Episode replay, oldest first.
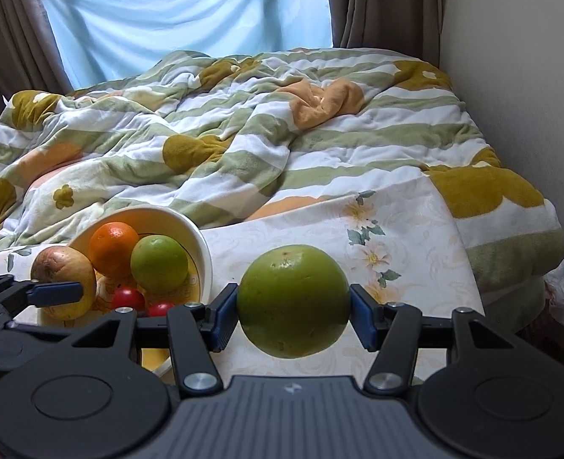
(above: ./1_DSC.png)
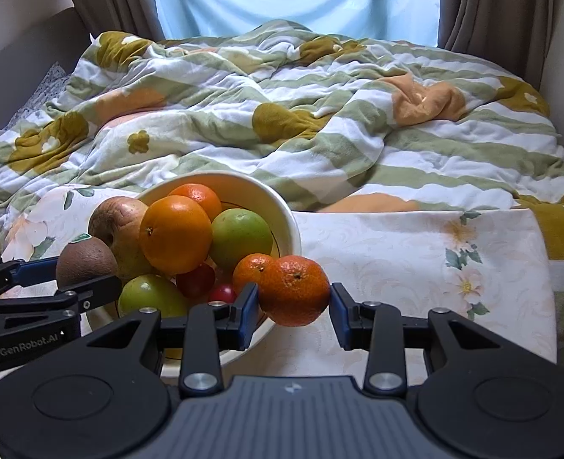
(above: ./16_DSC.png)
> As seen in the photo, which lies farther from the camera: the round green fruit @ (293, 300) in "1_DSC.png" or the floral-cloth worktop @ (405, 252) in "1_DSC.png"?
the floral-cloth worktop
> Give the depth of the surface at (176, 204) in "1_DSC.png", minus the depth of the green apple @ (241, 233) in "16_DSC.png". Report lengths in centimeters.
30.7 centimetres
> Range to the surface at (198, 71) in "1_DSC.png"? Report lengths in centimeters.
about 97.0 centimetres
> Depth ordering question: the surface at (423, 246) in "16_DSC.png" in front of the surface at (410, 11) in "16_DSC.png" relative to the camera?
yes
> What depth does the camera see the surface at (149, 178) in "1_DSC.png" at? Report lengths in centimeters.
about 66.9 centimetres
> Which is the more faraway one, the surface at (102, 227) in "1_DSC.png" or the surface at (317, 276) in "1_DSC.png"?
the surface at (102, 227) in "1_DSC.png"
